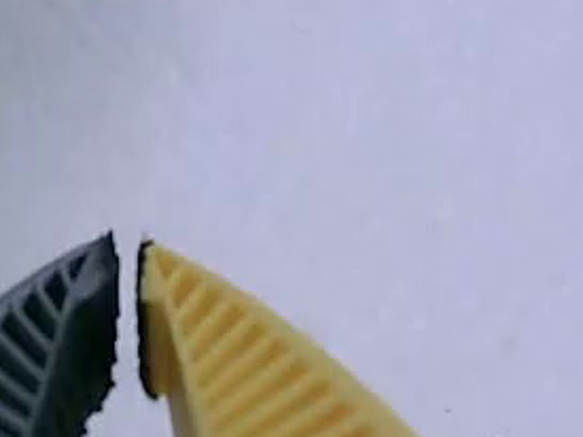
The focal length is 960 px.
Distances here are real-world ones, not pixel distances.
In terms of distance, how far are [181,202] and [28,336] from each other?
12.1 centimetres

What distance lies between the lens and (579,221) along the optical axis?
24.2cm

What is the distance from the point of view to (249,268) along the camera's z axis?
0.759ft

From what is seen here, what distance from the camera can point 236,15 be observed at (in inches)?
9.63

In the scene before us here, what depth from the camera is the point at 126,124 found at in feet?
0.773

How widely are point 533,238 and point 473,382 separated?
3.8 cm

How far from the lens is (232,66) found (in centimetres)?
24.2

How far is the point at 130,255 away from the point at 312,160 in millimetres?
51

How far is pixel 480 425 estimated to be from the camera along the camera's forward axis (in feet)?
0.753

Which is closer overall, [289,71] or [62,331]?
[62,331]

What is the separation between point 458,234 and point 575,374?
4.0 centimetres

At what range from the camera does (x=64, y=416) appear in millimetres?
109

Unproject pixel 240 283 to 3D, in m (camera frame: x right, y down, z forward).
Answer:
(-0.012, 0.015, 0.230)

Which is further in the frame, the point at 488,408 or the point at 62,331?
the point at 488,408

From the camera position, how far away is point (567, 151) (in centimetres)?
24.6

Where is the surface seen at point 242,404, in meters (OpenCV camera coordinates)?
(-0.005, 0.020, 0.106)

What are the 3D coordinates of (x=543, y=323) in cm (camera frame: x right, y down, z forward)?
(5.9, 2.4, 23.6)

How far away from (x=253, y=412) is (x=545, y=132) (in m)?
0.162

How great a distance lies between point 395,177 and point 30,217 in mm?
90

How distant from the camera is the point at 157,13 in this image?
24.3 cm

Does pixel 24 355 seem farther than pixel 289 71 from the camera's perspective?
No
